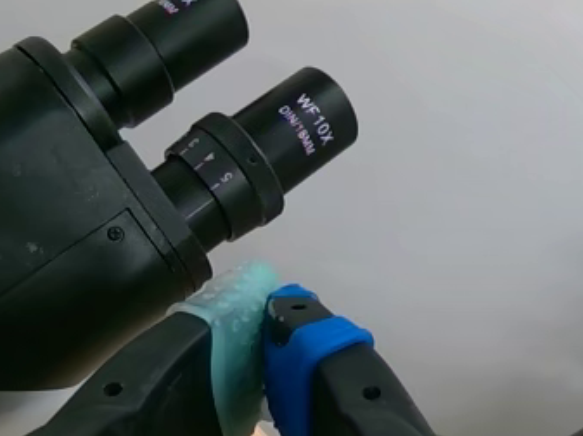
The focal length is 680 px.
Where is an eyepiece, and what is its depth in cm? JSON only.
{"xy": [137, 57], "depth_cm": 20.1}
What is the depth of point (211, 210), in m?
0.186
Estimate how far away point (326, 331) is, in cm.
10.7
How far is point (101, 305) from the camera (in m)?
0.170
